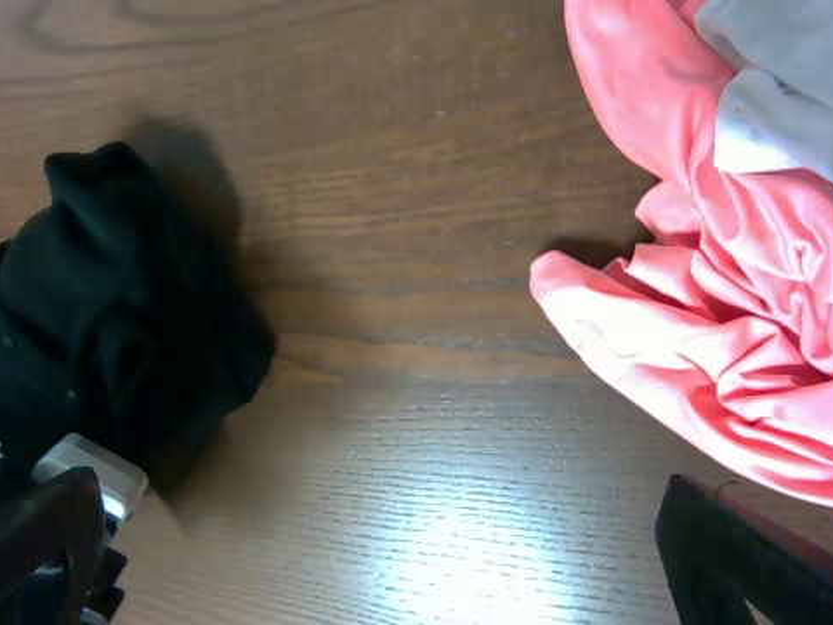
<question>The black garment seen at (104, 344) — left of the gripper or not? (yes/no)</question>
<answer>Yes.</answer>
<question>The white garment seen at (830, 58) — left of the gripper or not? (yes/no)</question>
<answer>No.</answer>
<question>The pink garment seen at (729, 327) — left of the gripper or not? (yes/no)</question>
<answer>No.</answer>
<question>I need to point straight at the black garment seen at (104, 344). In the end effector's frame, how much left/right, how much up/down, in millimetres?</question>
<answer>left by 137, down by 59</answer>
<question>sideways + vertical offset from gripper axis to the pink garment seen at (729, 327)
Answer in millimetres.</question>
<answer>right by 128, down by 20</answer>
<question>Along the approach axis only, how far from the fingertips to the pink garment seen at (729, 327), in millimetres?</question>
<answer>114</answer>
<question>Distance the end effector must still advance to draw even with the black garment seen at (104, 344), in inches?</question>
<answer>6.8</answer>
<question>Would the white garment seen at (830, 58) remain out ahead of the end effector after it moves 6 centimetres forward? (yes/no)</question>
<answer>Yes.</answer>
